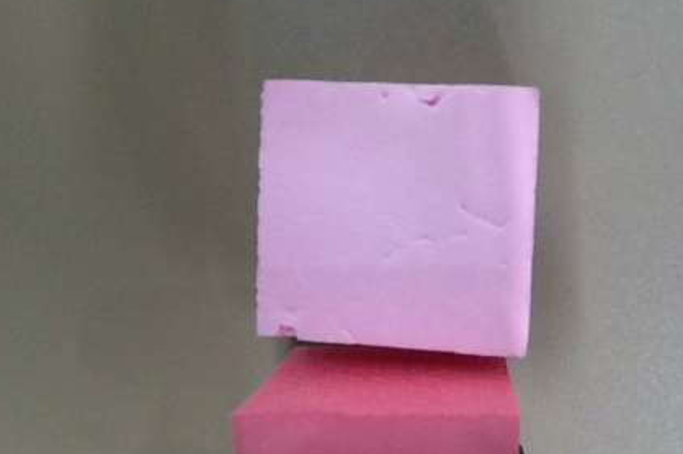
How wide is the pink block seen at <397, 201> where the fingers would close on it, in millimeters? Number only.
63
